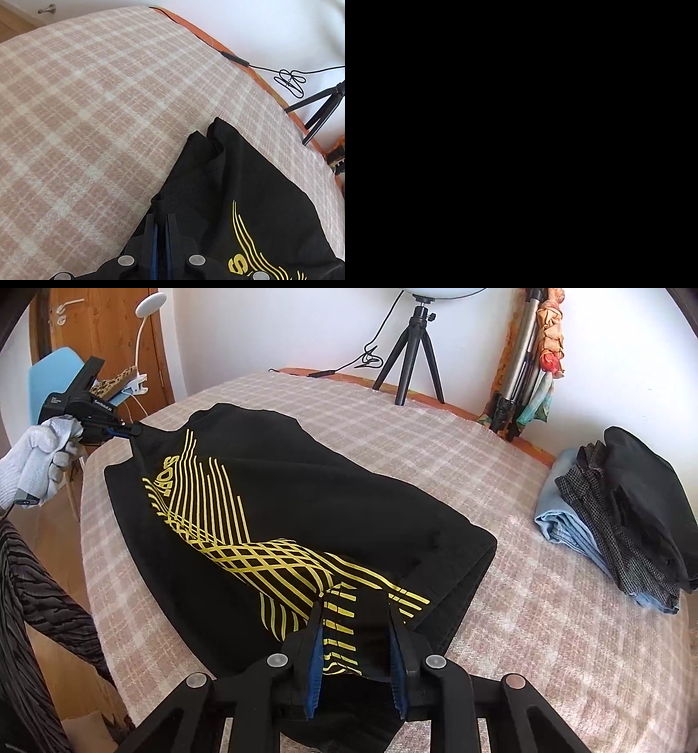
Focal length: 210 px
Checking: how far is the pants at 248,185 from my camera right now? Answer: 21.2 cm from the camera.
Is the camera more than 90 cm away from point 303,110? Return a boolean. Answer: false
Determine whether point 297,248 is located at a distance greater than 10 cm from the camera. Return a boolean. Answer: true
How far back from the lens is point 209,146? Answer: Around 21.4 cm.
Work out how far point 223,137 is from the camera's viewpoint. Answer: The depth is 22.4 cm.
